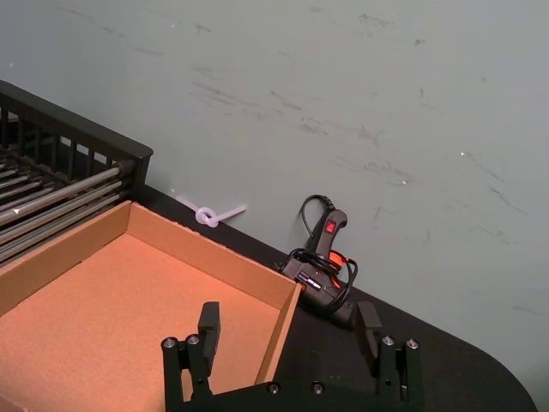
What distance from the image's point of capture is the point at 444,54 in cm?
31.7

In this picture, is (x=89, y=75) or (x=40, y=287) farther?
(x=89, y=75)

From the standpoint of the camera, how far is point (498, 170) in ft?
1.102

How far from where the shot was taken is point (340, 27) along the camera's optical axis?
33.8 cm

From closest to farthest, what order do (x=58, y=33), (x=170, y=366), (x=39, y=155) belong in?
1. (x=170, y=366)
2. (x=39, y=155)
3. (x=58, y=33)

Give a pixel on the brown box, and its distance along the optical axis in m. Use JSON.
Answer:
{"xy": [206, 249], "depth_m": 0.349}

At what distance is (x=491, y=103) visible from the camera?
1.046ft

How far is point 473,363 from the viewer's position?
387 mm

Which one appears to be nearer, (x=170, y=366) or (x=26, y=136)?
(x=170, y=366)

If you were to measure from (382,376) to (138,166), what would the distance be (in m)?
0.302

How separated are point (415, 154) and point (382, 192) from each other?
54mm

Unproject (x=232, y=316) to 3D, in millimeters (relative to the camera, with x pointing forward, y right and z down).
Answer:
(321, -43, 100)

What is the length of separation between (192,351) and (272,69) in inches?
12.39

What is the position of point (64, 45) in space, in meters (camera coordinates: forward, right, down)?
(0.447, -0.283, -0.221)

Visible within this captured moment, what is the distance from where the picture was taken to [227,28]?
37.4 cm

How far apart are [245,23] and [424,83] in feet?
0.652

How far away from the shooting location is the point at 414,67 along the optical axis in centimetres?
32.9

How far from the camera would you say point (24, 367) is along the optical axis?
22.0 cm
